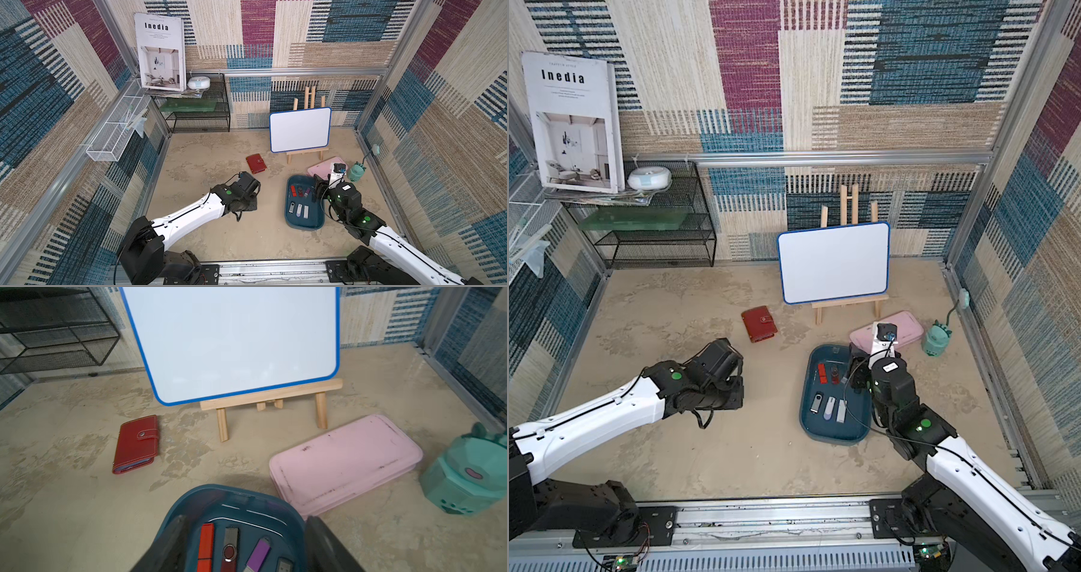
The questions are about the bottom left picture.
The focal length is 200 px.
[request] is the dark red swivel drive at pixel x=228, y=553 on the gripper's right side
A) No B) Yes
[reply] A)
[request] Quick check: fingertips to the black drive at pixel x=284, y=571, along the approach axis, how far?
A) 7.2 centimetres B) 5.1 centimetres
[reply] A)
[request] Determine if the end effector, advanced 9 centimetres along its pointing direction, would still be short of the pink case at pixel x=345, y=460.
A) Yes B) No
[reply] A)
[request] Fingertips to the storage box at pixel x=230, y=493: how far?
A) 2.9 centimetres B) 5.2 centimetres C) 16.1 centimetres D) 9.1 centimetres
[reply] C)
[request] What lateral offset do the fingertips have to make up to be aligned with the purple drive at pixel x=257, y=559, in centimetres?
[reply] Right: 1.2 centimetres
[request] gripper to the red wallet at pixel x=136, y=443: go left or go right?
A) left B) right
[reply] A)
